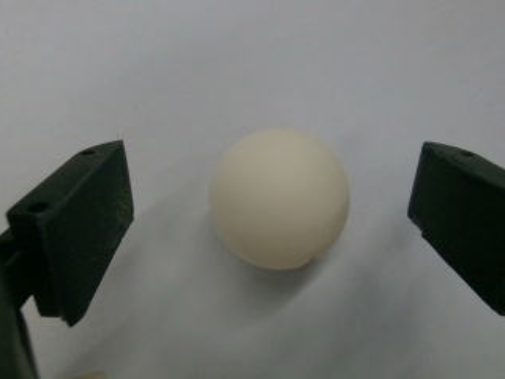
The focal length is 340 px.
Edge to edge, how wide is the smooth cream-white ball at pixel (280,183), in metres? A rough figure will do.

0.04

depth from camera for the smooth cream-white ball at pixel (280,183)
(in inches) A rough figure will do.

3

